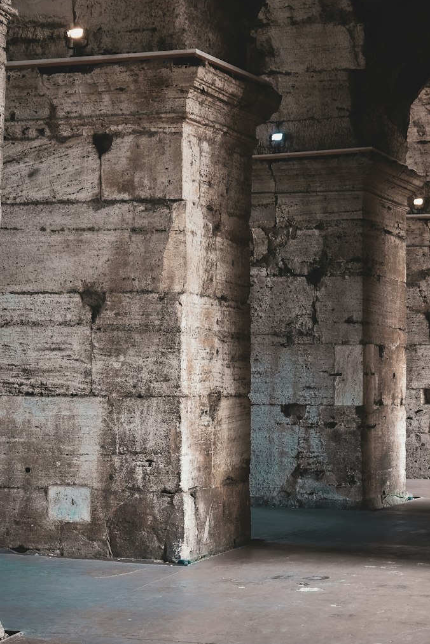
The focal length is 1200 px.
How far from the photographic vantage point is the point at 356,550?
23.8 ft

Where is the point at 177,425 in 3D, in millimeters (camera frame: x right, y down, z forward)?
(-214, 586, 6800)

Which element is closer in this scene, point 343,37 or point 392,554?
point 392,554

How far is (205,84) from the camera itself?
6.86m

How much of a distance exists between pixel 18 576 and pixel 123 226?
6.80 ft

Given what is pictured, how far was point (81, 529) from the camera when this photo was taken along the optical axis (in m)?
7.00

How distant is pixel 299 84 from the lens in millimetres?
9710

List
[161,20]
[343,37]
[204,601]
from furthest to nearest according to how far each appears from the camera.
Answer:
[343,37], [161,20], [204,601]

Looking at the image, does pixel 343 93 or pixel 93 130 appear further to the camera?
pixel 343 93

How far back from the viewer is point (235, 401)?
24.6ft

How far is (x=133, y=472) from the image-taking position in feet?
22.6

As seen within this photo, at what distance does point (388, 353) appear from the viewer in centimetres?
1008

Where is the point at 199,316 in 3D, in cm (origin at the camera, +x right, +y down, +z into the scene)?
(-9, -3, 706)

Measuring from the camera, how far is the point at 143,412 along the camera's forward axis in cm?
689

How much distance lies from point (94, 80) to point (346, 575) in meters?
3.14

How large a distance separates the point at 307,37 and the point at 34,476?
438cm

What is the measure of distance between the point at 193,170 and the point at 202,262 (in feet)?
1.78

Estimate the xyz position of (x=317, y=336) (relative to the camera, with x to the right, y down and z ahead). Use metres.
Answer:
(0.83, 0.12, 9.76)

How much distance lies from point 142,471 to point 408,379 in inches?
245

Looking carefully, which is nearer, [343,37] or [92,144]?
[92,144]

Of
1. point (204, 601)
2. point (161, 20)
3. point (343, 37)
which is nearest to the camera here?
point (204, 601)

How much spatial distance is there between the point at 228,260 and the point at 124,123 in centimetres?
108

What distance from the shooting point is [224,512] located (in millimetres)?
7269
